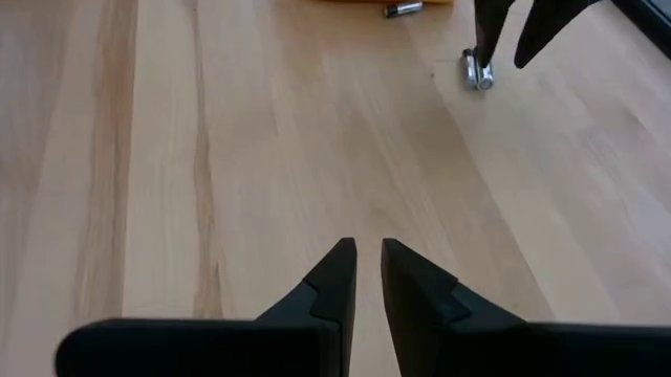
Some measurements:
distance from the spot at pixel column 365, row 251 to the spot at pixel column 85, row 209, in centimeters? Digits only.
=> 15.4
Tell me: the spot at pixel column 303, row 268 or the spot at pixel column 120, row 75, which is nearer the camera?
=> spot at pixel column 303, row 268
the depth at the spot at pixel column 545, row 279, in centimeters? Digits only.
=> 20.4
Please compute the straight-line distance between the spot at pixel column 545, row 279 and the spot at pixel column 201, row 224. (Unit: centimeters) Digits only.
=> 20.5
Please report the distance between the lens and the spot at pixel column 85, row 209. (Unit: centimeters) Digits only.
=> 18.0
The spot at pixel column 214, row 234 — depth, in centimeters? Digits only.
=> 18.5
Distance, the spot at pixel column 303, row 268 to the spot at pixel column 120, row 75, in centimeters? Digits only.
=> 18.2
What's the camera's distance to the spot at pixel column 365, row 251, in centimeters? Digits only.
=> 19.4
